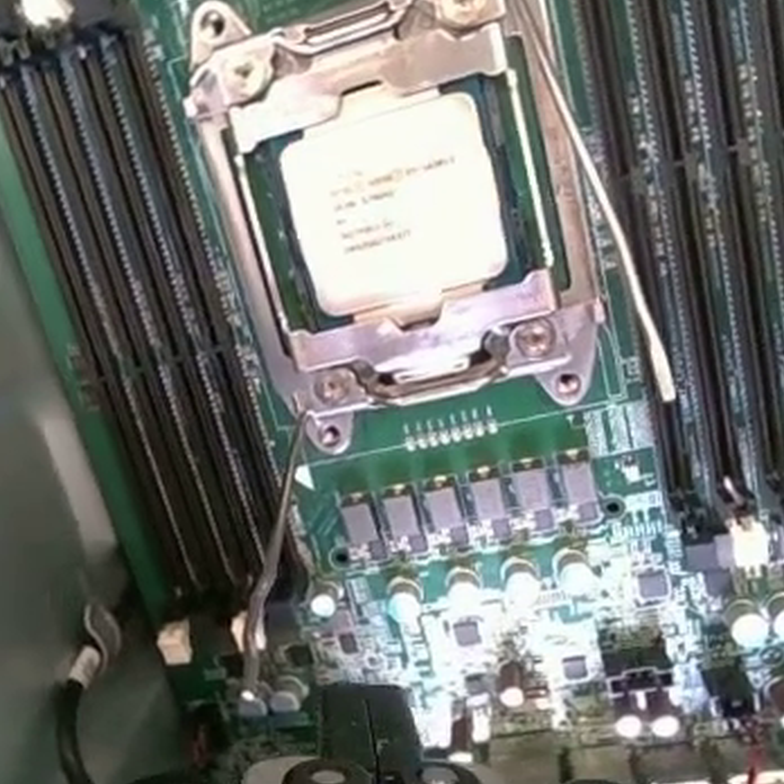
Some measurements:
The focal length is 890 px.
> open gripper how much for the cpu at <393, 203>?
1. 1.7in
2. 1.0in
1. 1.7in
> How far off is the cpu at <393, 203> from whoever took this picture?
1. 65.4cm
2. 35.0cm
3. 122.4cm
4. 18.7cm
4. 18.7cm
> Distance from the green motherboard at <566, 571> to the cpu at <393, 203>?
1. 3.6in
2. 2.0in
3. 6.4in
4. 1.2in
1. 3.6in
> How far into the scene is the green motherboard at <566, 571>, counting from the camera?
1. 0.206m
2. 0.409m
1. 0.206m
